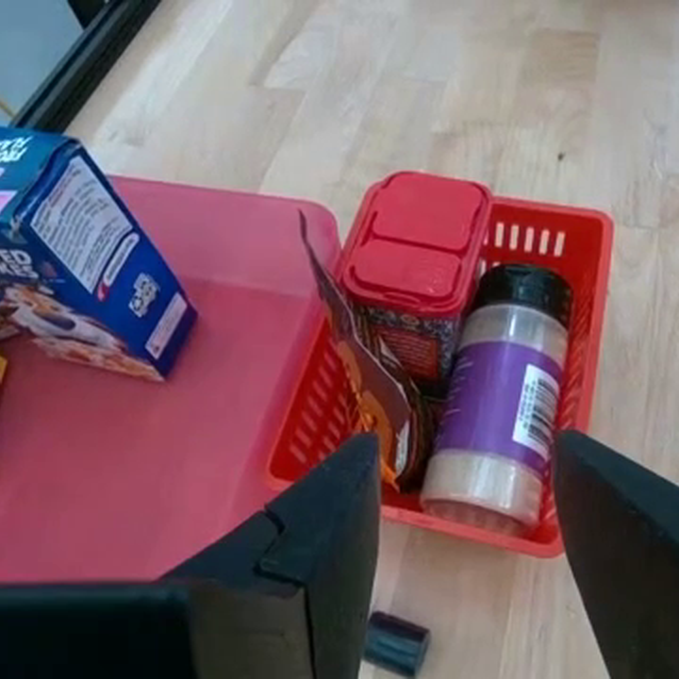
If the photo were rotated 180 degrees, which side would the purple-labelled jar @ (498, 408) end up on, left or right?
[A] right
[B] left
B
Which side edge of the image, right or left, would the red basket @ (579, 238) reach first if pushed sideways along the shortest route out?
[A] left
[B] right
B
